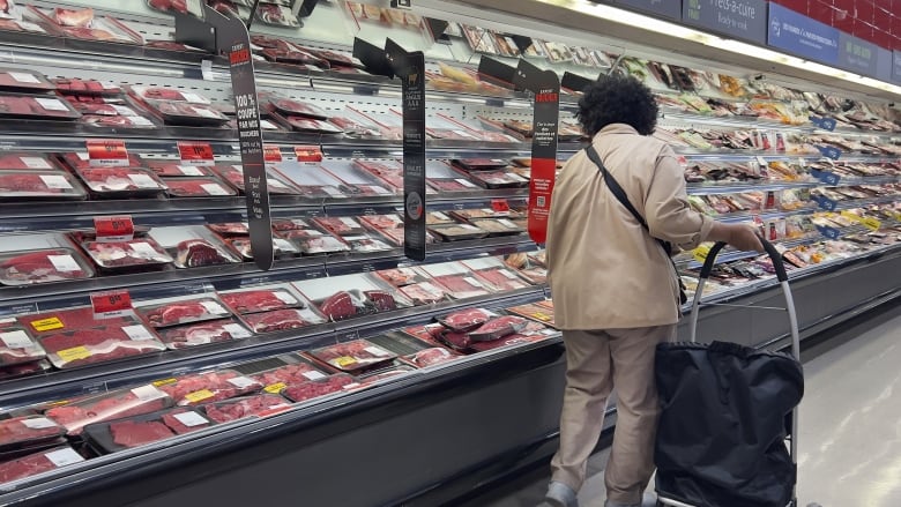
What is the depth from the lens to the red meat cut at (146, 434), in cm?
228.7
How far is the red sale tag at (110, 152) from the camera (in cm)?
262.3
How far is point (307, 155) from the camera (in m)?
3.201
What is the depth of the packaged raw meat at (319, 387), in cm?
276.0
